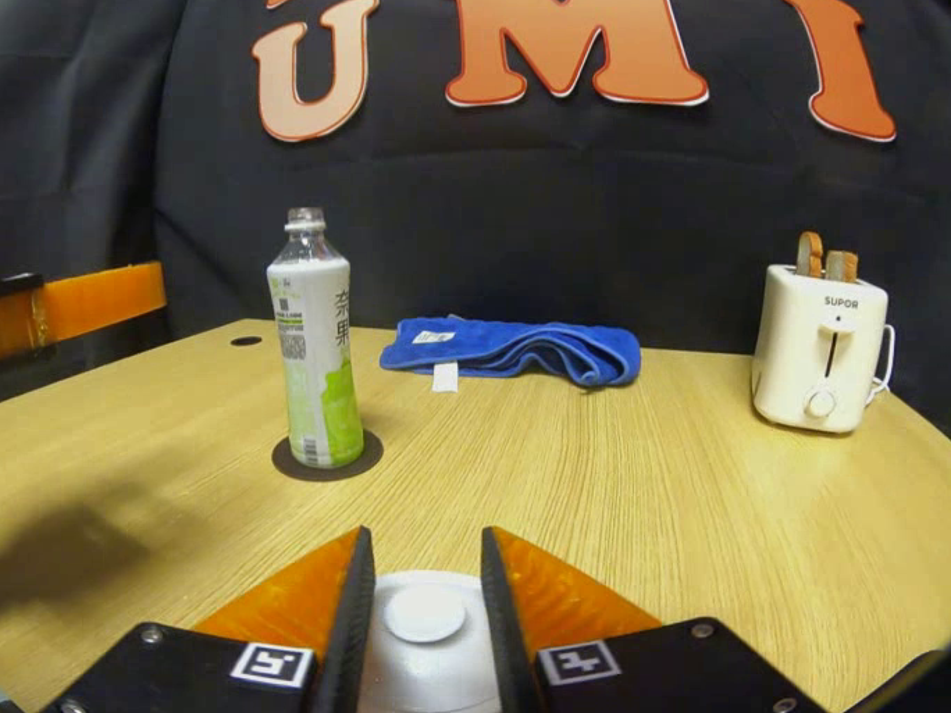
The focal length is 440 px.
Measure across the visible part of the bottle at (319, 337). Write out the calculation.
Real size: about 4.7 cm
Edge pixels: (279, 340), (347, 335)
Apparent size = sqrt((347 - 279)^2 + (340 - 335)^2) = 68 px
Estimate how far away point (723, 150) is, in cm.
36.3
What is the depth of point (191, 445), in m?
0.35
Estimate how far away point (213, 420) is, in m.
0.40
